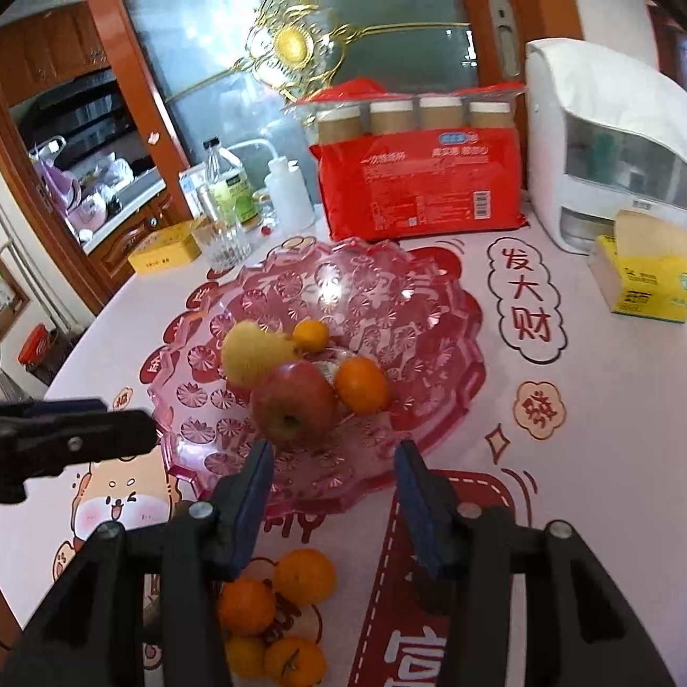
**Question:** Is the red apple at pixel (295,404)'s width under 0.03m? (Y/N)
**Answer:** N

**Question:** Which one's nearer, the red apple at pixel (295,404) or the yellow tissue box at pixel (172,247)?
**Answer:** red apple

